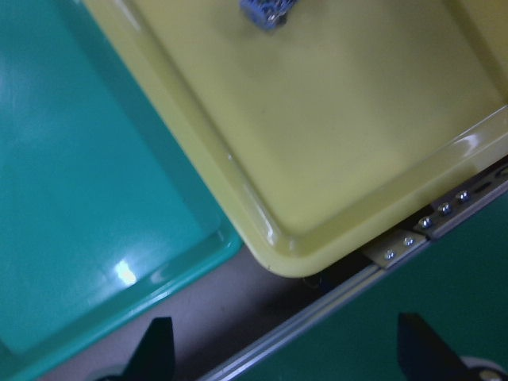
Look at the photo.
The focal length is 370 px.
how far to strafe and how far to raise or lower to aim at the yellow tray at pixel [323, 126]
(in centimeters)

right 4.1 centimeters, then up 9.3 centimeters

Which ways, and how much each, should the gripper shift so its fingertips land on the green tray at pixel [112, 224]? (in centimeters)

left 12.7 centimeters, then up 1.5 centimeters, then forward 13.9 centimeters

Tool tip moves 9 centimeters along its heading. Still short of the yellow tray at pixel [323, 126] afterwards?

yes

